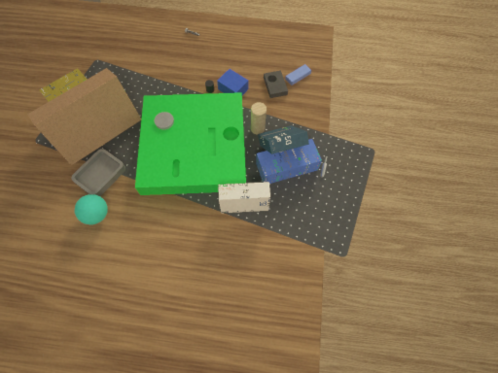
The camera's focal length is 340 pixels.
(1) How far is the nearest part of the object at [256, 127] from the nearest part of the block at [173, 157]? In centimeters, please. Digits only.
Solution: 1.6
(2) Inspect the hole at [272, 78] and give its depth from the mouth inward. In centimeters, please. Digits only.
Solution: 1.0
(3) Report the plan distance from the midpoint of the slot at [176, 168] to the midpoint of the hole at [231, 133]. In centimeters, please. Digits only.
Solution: 13.3
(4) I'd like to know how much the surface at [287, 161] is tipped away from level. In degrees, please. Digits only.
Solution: 0
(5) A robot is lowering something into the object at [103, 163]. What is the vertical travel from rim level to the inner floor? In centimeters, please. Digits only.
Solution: 1.2
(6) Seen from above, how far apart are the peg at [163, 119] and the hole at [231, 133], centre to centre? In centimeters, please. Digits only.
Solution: 14.2
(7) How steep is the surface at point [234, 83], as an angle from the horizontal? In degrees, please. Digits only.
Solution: 0
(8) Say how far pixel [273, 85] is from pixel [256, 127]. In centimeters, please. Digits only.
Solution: 12.9
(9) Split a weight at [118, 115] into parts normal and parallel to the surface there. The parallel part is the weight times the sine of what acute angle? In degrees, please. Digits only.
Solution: 72
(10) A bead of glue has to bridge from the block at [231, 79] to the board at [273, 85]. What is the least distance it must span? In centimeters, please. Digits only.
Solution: 4.2
